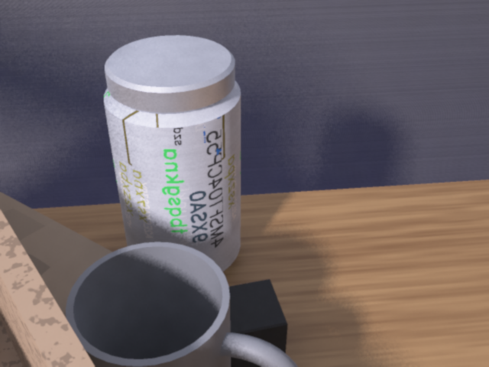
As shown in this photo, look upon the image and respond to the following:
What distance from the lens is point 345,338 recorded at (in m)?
0.327

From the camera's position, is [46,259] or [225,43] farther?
[225,43]

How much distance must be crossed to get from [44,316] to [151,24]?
585 millimetres

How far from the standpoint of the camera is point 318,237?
1.299 ft

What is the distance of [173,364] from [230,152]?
134 mm

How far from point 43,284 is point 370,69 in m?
0.667

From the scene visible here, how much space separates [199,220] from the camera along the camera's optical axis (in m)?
0.324

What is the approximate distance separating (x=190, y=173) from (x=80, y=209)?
152mm

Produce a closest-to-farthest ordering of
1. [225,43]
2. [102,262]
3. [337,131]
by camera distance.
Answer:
[102,262] < [225,43] < [337,131]

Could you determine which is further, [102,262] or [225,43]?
[225,43]

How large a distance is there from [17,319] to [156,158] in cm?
11.4

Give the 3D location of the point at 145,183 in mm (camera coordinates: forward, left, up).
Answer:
(308, 54, 0)

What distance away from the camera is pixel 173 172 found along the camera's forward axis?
0.984 ft

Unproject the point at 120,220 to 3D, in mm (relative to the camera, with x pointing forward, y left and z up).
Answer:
(409, 90, -27)

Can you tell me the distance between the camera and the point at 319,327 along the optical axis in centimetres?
33.3

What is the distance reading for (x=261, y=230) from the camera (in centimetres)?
40.1

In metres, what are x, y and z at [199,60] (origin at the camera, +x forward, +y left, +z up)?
(0.301, 0.024, 0.066)

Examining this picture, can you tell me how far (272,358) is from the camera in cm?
22.7

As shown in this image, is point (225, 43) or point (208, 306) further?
point (225, 43)

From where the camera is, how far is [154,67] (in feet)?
0.961

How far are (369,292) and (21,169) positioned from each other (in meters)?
0.622

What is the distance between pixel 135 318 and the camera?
0.932 feet

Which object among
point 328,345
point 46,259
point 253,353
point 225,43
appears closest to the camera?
point 253,353
